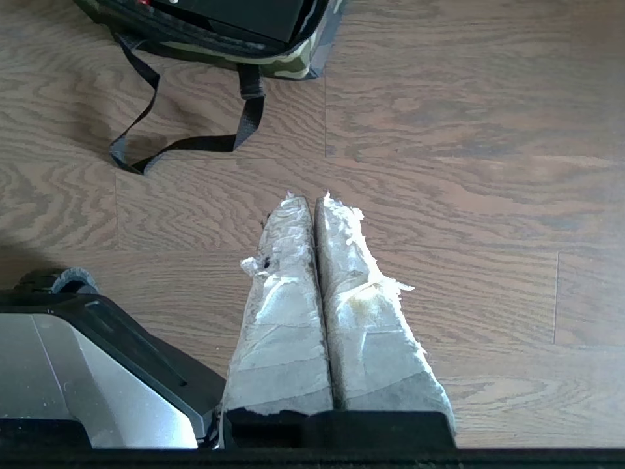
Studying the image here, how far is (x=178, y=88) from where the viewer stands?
57.1 centimetres

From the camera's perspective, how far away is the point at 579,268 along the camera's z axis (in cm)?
60.1

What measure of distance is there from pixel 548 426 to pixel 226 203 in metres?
0.56

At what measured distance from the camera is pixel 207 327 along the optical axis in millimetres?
596

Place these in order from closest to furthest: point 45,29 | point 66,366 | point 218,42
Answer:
point 66,366 < point 218,42 < point 45,29

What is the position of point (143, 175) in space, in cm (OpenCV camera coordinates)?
(-23.9, -8.3, 57.7)

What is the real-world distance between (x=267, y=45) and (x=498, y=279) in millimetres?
429

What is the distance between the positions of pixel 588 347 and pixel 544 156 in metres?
0.27

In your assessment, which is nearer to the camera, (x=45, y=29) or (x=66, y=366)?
(x=66, y=366)

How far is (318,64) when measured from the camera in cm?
55.3

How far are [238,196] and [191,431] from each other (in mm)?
314

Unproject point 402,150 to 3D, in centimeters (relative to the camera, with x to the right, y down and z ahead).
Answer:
(12.0, -11.3, 58.2)

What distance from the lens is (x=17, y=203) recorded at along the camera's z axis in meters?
0.58

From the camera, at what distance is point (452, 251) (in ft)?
1.95

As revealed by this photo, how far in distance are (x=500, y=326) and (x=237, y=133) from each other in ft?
1.46

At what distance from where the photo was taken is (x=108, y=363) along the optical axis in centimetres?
34.9

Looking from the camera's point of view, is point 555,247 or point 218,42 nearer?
point 218,42

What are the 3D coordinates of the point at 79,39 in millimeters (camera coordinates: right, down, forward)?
(-328, -275, 564)

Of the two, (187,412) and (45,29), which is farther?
(45,29)

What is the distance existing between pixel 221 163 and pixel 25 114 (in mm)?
295

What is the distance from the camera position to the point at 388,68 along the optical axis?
575 mm

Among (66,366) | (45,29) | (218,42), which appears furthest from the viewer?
(45,29)

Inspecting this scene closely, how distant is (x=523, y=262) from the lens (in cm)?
59.7
